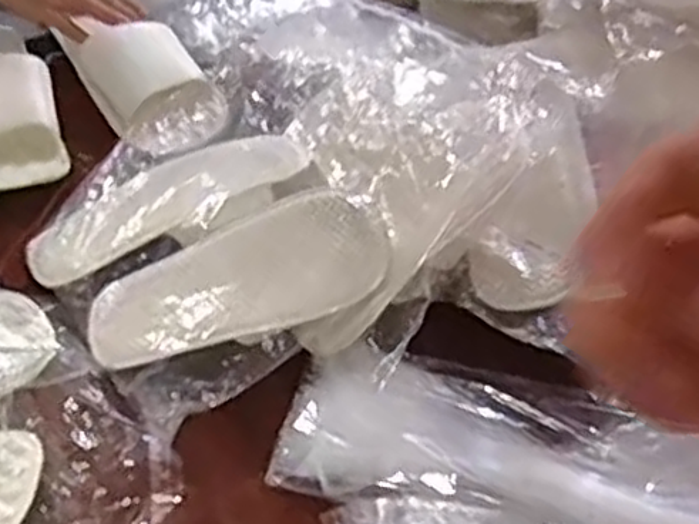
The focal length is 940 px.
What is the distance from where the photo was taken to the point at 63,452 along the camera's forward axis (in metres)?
0.602

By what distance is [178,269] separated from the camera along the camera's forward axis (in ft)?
2.243

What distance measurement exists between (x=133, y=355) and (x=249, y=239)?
119 mm

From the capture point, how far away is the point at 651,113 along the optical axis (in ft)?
2.582

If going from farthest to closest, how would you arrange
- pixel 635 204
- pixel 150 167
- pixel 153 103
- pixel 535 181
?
pixel 153 103
pixel 150 167
pixel 535 181
pixel 635 204

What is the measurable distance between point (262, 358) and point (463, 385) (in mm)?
143

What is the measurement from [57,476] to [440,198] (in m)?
0.325

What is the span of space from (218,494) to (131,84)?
0.432 meters

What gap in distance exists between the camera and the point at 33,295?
711 mm

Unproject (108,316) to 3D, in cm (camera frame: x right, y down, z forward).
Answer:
(-17.9, 4.1, 69.4)

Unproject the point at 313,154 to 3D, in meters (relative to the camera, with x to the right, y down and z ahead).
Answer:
(-0.029, -0.087, 0.755)

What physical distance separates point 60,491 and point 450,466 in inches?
9.94

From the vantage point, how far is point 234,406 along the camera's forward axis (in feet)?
2.133

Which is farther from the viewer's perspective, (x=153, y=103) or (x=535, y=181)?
(x=153, y=103)

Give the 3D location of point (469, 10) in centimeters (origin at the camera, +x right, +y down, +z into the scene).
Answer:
(11.1, -23.4, 87.5)

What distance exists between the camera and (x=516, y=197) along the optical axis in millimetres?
686

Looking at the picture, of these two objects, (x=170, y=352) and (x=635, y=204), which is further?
(x=170, y=352)

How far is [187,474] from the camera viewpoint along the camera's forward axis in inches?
23.85

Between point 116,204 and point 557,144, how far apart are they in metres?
0.343

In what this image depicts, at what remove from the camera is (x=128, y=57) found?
889 mm

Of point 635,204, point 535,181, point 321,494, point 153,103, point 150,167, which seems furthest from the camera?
point 153,103

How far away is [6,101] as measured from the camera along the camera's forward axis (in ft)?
2.678

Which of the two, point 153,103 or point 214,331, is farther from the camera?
point 153,103
